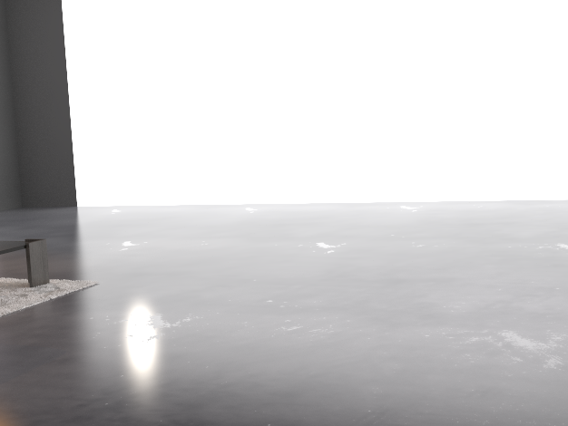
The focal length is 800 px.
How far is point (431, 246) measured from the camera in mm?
5455

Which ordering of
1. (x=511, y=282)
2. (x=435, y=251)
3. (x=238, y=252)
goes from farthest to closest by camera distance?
(x=238, y=252) > (x=435, y=251) > (x=511, y=282)

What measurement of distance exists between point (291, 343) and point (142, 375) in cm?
63

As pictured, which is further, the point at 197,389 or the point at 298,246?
the point at 298,246

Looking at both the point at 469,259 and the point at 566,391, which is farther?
the point at 469,259

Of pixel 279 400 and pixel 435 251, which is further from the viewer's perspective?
pixel 435 251

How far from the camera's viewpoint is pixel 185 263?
543 centimetres

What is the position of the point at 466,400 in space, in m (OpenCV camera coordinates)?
(0.58, 0.59, 2.58)

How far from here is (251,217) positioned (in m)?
7.73

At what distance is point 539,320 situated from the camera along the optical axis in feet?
11.3

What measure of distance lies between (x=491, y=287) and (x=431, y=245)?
4.60ft

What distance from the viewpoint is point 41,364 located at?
130 inches

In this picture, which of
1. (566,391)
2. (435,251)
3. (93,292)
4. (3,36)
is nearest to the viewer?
(566,391)

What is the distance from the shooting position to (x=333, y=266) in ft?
16.3

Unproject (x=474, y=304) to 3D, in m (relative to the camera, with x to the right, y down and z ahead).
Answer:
(0.89, 0.43, 3.78)

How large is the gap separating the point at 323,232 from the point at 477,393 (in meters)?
3.83

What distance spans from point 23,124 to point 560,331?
830 cm

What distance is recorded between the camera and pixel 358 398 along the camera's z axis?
267 centimetres

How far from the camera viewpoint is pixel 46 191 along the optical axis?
1011 centimetres

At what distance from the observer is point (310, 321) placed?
145 inches

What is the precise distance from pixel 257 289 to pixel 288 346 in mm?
1153

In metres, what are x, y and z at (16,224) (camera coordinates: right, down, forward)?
(-2.74, 0.11, 8.40)

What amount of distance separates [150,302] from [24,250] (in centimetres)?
258
